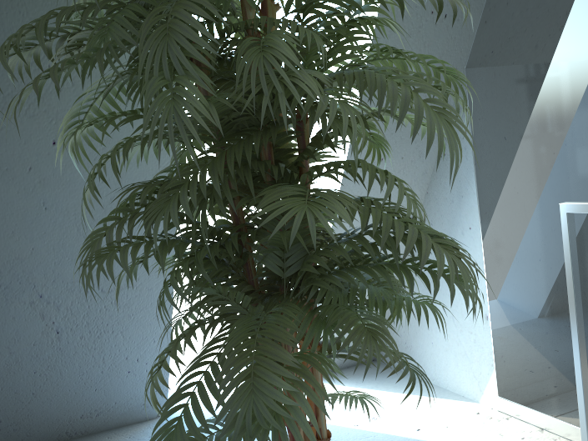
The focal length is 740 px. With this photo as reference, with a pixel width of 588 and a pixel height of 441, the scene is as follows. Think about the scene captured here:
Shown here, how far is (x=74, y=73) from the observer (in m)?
2.22

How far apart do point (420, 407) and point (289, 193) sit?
2.10m

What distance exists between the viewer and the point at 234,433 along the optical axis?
1159 mm

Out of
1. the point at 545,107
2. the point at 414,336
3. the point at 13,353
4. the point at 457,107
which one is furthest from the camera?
the point at 414,336

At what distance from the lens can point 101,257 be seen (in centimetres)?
141

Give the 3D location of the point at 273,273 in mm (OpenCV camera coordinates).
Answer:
(-44, 111, 1570)

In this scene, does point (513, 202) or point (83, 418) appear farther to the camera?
point (83, 418)

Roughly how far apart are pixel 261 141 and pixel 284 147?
91 mm

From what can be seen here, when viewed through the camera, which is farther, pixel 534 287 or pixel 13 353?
pixel 13 353

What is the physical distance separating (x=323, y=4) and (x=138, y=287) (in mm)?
1620

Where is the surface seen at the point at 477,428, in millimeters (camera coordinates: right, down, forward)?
(696, 791, 2778)

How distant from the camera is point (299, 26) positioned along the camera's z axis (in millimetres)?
1386

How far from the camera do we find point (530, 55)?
2.47m

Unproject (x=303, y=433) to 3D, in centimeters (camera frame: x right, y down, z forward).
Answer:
(2, 46, 160)

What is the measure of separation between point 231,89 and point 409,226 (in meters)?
0.68

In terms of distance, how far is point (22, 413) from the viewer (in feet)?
10.0

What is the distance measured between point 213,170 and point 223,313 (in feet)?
1.26

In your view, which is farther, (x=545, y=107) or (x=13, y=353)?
(x=13, y=353)

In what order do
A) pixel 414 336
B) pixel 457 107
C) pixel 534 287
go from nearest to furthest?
pixel 457 107
pixel 534 287
pixel 414 336

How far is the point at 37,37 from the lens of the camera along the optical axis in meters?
1.45

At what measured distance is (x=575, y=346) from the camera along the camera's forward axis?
7.52ft

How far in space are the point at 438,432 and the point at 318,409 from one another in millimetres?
1328

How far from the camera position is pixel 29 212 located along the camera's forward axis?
247cm
